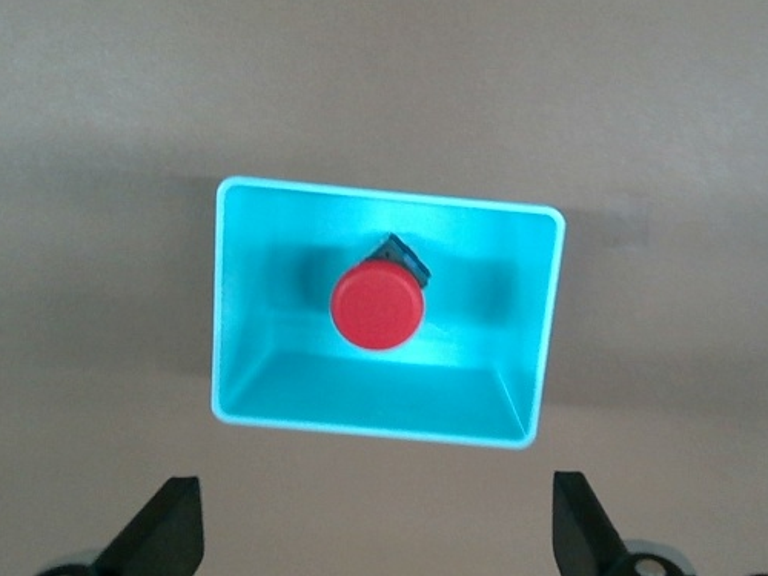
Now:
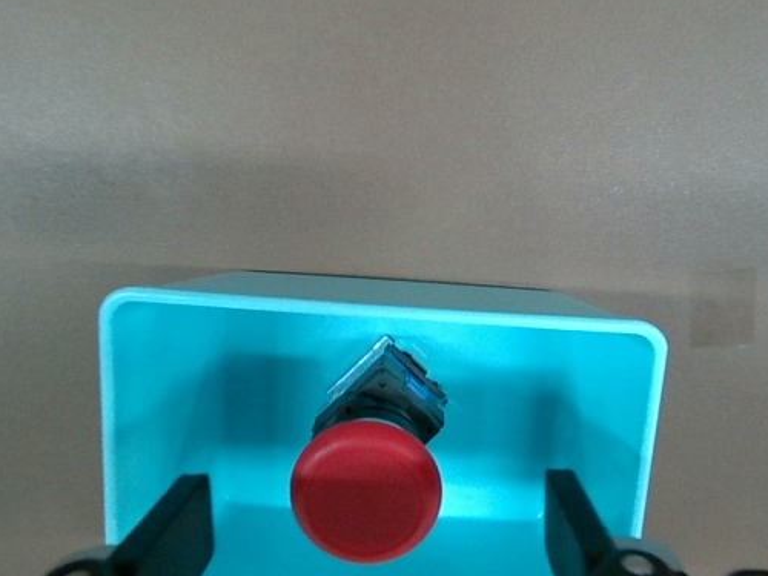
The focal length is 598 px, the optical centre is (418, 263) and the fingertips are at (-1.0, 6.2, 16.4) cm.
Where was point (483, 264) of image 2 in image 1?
[458, 184]
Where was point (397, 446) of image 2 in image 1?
[397, 276]
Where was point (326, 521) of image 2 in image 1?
[351, 320]
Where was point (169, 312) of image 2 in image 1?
[250, 202]
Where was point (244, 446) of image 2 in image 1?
[287, 310]
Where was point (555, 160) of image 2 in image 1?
[511, 113]
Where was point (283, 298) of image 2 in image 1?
[329, 185]
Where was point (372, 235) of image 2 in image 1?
[383, 163]
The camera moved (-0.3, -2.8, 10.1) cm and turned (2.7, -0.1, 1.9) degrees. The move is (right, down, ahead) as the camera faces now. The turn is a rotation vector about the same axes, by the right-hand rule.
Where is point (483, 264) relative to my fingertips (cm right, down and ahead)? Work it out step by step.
Match in image 1: (458, 184)
Lens distortion: small
Without the rotation = (458, 184) rotated by (-2.7, 0.1, -1.9) degrees = (457, 211)
Disparity in y = 211 - 264 = -53 px
Pixels from centre = 211 - 263 = -52 px
Depth = (focal length * move down - pixels from centre * move ahead) / disparity = (598 * (-2.8) - (-52) * 10.1) / (-53) = (-1674.4 - (-525.2)) / (-53) = -1149.2 / (-53) = 21.7 cm
Right of the camera = (x - centre x) * depth / focal length = (483 - 418) * 21.7 / 598 = 2.4 cm
Down from the camera = (y - centre y) * depth / focal length = (264 - 263) * 21.7 / 598 = 0.0 cm
From the fingertips = (right, down, depth) - fingertips = (2.4, 0.0, 21.7) - (-1.0, 6.2, 16.4) = (3.4, -6.2, 5.3) cm
Between the fingers? no
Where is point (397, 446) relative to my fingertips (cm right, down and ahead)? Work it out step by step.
Match in image 1: (397, 276)
Lens distortion: small
Without the rotation = (397, 276) rotated by (-2.7, 0.1, -1.9) degrees = (399, 305)
Disparity in y = 305 - 446 = -141 px
Pixels from centre = 305 - 263 = 42 px
Depth = (focal length * move down - pixels from centre * move ahead) / disparity = (598 * (-2.8) - 42 * 10.1) / (-141) = (-1674.4 - 424.2) / (-141) = -2098.6 / (-141) = 14.9 cm
Right of the camera = (x - centre x) * depth / focal length = (397 - 418) * 14.9 / 598 = -0.5 cm
Down from the camera = (y - centre y) * depth / focal length = (446 - 263) * 14.9 / 598 = 4.6 cm
From the fingertips = (right, down, depth) - fingertips = (-0.5, 4.6, 14.9) - (-1.0, 6.2, 16.4) = (0.5, -1.6, -1.5) cm
Between the fingers? maybe
